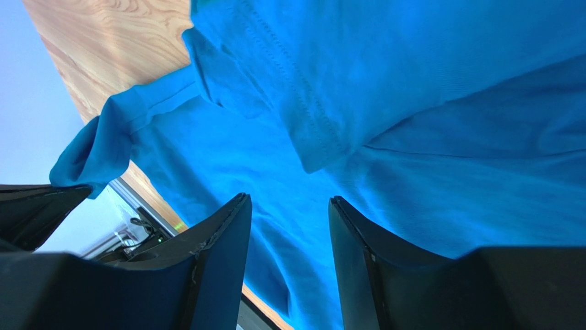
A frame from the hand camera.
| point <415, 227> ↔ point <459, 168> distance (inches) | 1.8 |
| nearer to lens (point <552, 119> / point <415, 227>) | point <552, 119> |
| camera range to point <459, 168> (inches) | 4.9 |
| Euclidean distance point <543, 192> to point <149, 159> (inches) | 13.8 |
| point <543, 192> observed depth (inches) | 4.3 |
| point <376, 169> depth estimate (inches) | 6.1 |
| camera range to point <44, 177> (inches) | 24.7 |
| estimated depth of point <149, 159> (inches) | 13.6 |
